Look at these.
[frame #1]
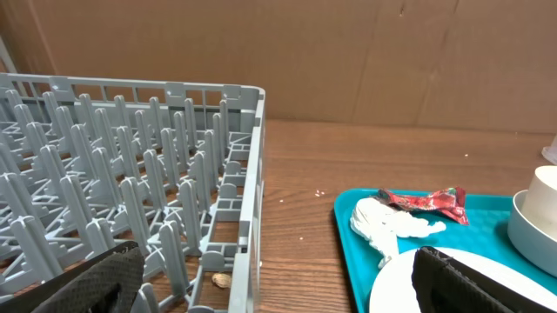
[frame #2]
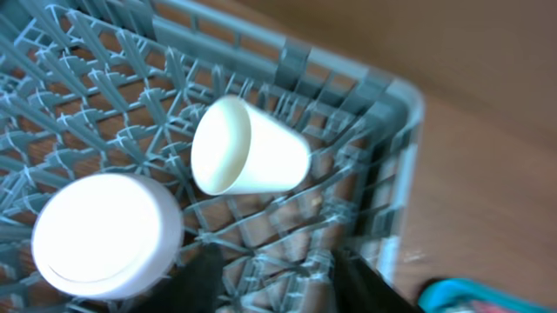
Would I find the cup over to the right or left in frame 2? Left.
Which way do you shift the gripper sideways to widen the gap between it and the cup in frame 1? Left.
